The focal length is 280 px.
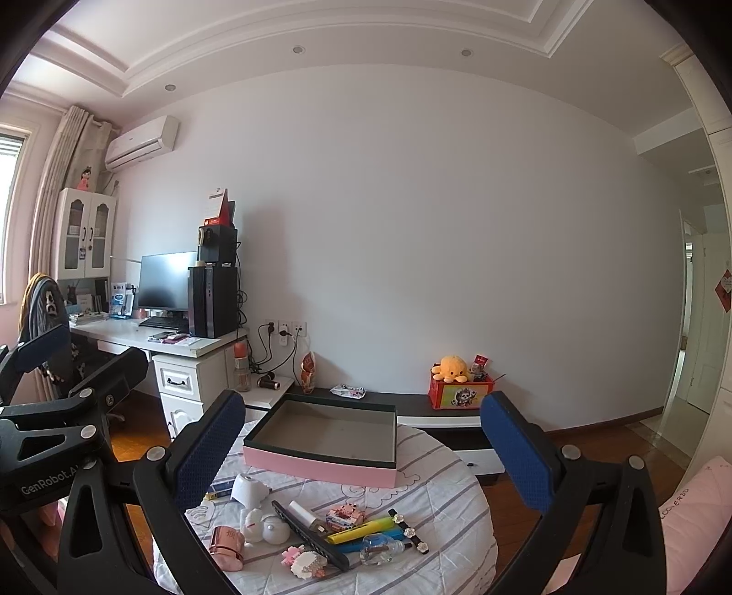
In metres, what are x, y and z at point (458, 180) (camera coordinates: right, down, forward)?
(0.578, -0.789, 1.471)

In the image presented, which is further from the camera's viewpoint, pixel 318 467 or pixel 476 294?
pixel 476 294

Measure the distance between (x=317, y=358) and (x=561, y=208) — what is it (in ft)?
6.115

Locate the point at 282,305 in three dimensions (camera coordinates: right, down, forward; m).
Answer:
(-0.456, -0.050, 1.608)

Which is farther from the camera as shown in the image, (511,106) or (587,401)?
(587,401)

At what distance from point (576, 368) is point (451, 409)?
3.421 feet

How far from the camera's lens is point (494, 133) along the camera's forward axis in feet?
4.633

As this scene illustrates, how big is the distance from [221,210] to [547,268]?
1954 mm

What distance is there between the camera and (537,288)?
1.500 m

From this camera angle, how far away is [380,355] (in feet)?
5.258

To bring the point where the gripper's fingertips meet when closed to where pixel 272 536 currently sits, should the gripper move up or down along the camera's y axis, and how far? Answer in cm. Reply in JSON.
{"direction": "down", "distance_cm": 25.6}

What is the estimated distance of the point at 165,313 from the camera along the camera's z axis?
158.2 cm

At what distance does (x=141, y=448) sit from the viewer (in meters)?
1.220

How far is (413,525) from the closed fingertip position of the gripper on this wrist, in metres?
0.359

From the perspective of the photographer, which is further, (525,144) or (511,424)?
(525,144)

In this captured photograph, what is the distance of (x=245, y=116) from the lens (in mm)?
1503

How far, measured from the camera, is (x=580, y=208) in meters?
1.416

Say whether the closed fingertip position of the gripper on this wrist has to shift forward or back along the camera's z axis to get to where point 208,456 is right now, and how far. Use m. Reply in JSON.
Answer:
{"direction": "back", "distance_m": 0.055}

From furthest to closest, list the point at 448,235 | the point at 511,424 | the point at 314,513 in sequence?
the point at 448,235
the point at 314,513
the point at 511,424

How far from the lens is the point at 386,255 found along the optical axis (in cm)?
154.5

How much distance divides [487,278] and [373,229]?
72.0 centimetres

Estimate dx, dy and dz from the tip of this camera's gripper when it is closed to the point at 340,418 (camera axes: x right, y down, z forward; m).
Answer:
(-0.051, 0.224, 0.540)

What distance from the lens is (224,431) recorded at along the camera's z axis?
3.44 inches

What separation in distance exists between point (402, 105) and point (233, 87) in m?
1.317

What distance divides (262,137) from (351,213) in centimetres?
83.6

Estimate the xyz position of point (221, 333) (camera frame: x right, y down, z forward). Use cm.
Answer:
(-74.1, 10.7, 137.0)

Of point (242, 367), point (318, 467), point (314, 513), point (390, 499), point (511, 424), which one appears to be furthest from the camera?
point (242, 367)
